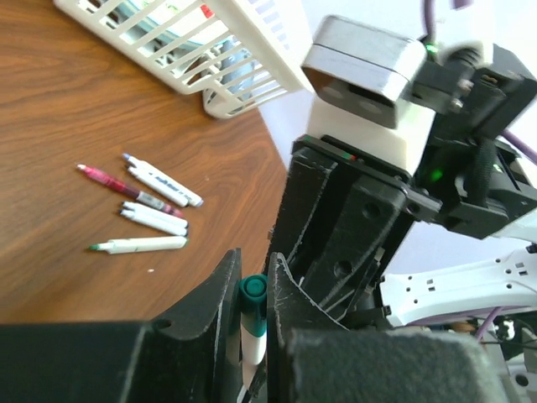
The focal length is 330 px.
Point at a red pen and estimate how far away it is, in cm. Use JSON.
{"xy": [94, 174], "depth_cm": 29.0}
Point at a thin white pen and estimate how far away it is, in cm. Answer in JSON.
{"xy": [144, 176], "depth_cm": 33.9}
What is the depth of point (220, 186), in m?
0.467
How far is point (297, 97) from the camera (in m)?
0.705
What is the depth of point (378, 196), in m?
0.145
